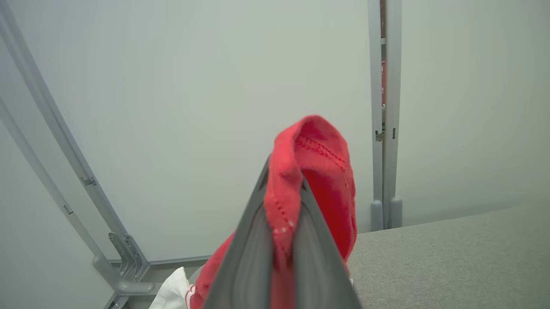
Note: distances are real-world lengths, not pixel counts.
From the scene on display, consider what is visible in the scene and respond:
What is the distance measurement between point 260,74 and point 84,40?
1.675 ft

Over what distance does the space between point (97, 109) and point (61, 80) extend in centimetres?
13.4

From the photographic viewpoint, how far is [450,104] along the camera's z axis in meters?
0.601

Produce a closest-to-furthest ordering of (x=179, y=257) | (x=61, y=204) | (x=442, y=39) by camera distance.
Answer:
(x=442, y=39)
(x=61, y=204)
(x=179, y=257)

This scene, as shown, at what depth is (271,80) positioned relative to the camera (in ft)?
1.944

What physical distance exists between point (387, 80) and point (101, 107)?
86.9 cm

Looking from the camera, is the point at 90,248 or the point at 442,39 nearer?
the point at 442,39

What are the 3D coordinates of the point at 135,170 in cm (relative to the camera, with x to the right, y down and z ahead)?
(-49.1, 8.3, 72.6)

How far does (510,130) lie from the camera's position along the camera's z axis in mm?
619

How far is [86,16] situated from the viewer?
0.542 m

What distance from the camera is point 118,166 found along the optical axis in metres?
0.723

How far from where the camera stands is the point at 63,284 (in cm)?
60.8

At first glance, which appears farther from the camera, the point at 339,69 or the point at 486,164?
the point at 486,164

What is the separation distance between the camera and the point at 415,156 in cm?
66.8

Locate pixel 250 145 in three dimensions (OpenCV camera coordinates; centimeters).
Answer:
(-7.8, -0.5, 67.1)

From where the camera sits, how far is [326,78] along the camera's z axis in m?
0.586

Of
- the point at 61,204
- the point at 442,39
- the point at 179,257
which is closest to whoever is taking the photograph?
the point at 442,39

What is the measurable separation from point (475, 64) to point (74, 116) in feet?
4.006

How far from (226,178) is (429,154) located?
67.2cm

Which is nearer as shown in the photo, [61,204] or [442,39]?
[442,39]

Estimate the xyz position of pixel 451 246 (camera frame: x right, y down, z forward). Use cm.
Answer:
(33.7, 19.1, 38.6)

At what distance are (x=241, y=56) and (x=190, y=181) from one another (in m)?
0.453

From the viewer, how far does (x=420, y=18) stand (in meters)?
0.522
